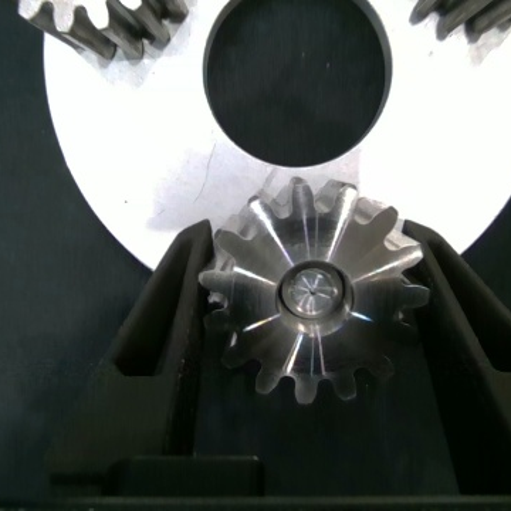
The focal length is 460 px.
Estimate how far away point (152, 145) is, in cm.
12.4
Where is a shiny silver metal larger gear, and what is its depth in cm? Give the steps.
Pixel: (311, 288)
Opposite edges: (261, 392), (357, 193)
Size in the image = sqrt((357 - 261)^2 + (392 - 193)^2) = 221 px
Real size: about 4.8 cm
Depth = focal length * real size / size in the image = 460 * 4.8 / 221 = 10.0 cm
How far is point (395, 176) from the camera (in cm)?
12.4
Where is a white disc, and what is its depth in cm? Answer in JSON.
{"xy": [163, 172], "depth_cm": 12.5}
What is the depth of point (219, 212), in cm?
12.5
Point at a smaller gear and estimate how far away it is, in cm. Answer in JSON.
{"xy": [97, 26], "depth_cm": 9.7}
